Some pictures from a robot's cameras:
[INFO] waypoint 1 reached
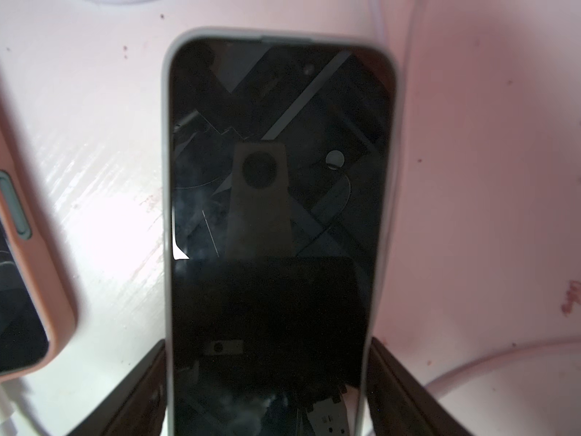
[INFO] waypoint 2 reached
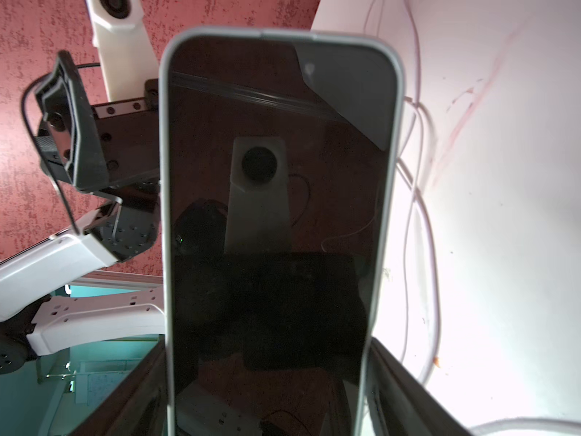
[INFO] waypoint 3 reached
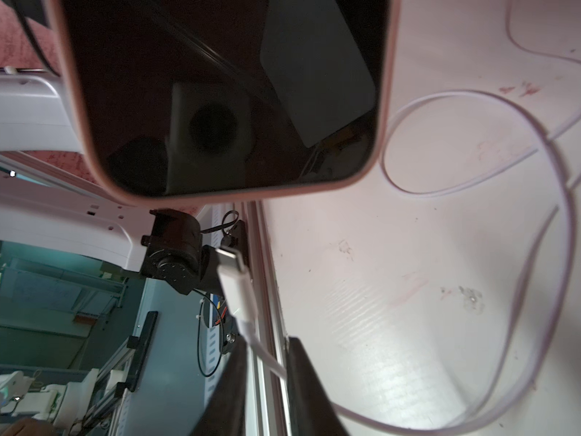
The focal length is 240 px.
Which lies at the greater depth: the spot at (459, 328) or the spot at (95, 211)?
The spot at (95, 211).
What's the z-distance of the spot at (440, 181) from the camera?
About 217 mm.
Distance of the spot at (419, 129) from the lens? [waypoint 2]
About 230 mm.
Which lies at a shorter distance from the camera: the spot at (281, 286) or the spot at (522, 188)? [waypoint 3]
The spot at (522, 188).
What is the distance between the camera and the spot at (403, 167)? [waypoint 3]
About 246 mm.
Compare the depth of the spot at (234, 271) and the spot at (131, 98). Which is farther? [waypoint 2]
The spot at (131, 98).
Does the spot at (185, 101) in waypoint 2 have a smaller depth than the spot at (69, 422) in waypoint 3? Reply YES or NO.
YES.
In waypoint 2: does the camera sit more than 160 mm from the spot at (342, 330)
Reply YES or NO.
NO.
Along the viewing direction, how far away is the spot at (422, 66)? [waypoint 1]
About 91 mm.
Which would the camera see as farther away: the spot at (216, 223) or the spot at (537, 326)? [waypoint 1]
The spot at (537, 326).
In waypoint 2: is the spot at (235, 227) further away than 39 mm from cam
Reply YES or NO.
YES.
